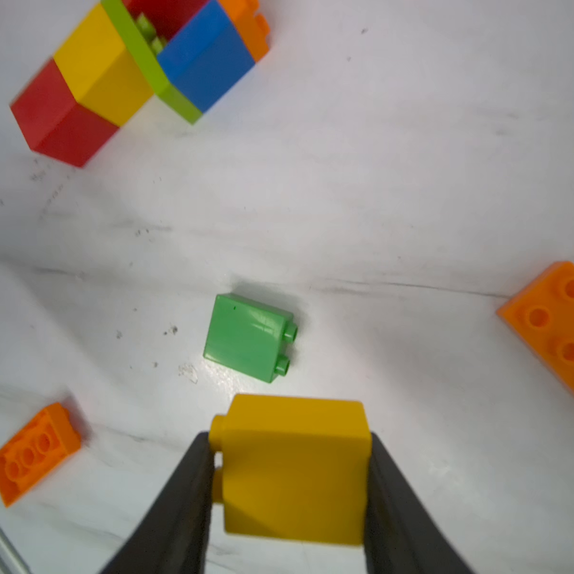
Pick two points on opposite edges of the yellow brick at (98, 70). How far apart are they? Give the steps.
Actual size ≈ 3.7 cm
Edge pixels: (69, 88), (129, 53)
Size in the image = √((129 − 69)² + (88 − 53)²) = 69 px
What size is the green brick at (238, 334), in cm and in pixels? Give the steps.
Actual size ≈ 3.9 cm
Edge pixels: (209, 325), (282, 348)
Size in the image = √((282 − 209)² + (348 − 325)²) = 77 px
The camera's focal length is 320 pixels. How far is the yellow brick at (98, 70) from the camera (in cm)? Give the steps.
Depth = focal length × actual size ÷ size in the image = 320 × 3.7 ÷ 69 = 17.2 cm
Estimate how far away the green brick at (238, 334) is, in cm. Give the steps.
Depth = focal length × actual size ÷ size in the image = 320 × 3.9 ÷ 77 = 16.2 cm
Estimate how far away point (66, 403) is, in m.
0.207
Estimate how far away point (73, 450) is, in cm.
19.3
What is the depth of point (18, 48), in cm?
22.3
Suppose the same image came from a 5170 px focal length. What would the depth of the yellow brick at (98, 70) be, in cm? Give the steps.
Depth = focal length × actual size ÷ size in the image = 5170 × 3.7 ÷ 69 = 277.2 cm
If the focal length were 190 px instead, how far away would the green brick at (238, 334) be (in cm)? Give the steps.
Depth = focal length × actual size ÷ size in the image = 190 × 3.9 ÷ 77 = 9.6 cm
